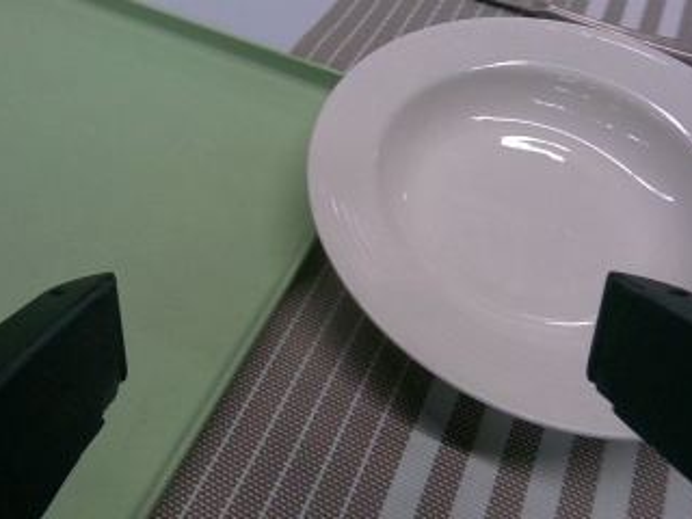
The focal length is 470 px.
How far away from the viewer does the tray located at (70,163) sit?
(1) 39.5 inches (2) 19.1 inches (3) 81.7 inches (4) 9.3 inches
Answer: (4) 9.3 inches
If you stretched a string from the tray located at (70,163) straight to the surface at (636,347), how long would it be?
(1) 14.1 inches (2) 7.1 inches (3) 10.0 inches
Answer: (3) 10.0 inches
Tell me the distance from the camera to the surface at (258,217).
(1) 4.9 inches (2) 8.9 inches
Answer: (2) 8.9 inches
